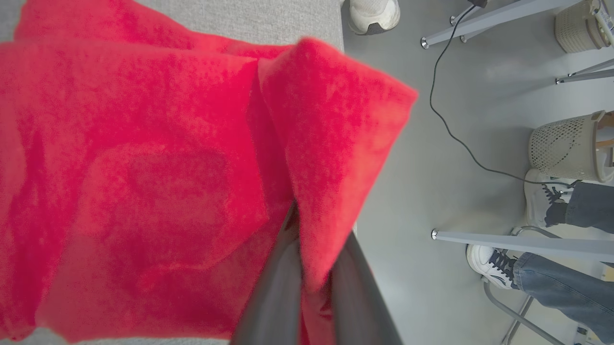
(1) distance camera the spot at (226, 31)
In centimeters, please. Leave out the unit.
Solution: 18.1
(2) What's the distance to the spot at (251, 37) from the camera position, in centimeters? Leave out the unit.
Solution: 18.8
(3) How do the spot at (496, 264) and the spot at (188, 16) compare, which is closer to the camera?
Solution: spot at (188, 16)
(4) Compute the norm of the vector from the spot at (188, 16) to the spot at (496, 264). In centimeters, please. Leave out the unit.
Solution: 138.6
